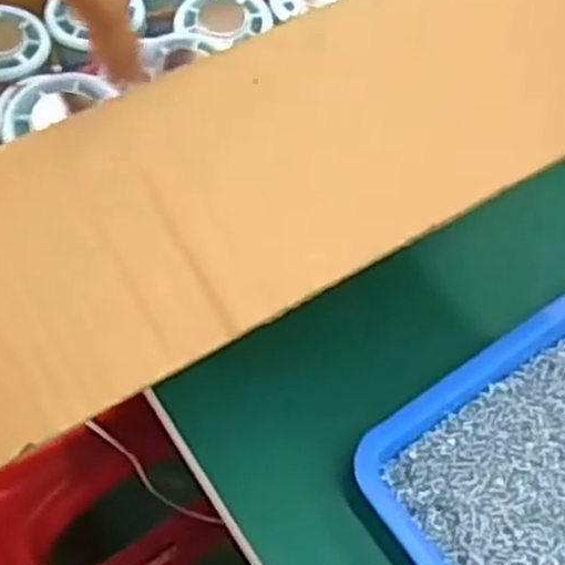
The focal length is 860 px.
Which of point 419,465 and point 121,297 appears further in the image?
point 419,465

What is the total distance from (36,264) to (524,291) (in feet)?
1.043

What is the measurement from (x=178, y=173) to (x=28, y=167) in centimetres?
5.3

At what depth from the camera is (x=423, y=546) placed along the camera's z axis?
412 mm

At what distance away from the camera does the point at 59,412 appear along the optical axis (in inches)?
10.88

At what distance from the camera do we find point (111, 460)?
2.463 ft

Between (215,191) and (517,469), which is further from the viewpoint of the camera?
(517,469)

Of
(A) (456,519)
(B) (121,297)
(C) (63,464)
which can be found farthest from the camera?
(C) (63,464)

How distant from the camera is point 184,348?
0.962ft

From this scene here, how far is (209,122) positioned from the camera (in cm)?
31.6

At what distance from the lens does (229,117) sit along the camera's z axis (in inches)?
12.58

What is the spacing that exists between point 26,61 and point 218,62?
0.189 metres

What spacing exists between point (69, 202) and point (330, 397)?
22.7 centimetres

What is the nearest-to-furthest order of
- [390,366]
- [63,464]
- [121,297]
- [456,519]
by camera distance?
[121,297], [456,519], [390,366], [63,464]

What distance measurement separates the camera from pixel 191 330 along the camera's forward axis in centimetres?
29.5

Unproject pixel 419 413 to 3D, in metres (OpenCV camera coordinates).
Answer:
(0.069, 0.066, 0.441)

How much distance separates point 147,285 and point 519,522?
230mm

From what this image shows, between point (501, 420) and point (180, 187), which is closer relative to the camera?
point (180, 187)

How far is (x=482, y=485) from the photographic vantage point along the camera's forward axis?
42.5cm

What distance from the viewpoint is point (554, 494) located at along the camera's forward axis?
430 millimetres

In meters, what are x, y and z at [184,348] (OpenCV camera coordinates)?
(-0.033, 0.022, 0.293)

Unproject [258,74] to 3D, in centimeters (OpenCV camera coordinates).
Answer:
(-0.9, -8.1, 33.1)

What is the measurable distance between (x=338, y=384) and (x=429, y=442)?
6.8cm
